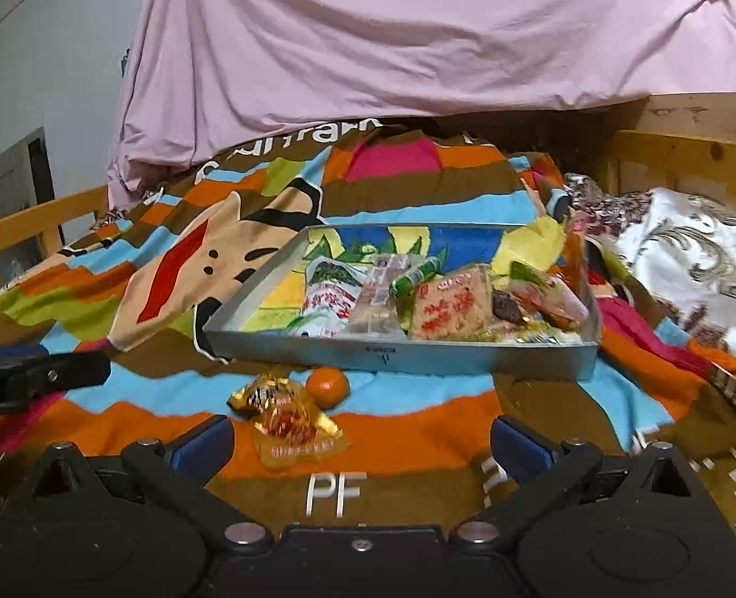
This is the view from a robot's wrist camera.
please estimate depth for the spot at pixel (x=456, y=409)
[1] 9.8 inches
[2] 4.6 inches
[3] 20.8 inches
1
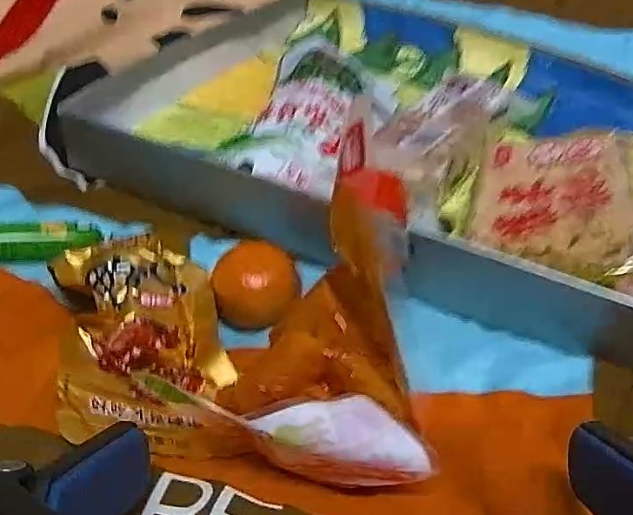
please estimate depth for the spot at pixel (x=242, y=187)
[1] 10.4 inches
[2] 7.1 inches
1
